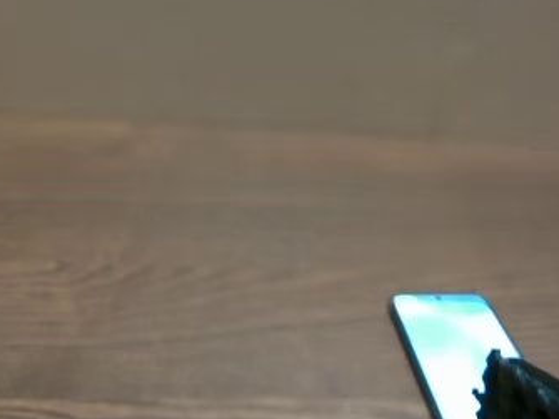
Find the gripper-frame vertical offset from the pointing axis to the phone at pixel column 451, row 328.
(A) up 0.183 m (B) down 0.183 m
(B)
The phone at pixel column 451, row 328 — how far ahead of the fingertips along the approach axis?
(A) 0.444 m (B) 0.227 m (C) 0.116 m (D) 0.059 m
(B)
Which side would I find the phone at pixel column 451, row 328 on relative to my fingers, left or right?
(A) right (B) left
(A)
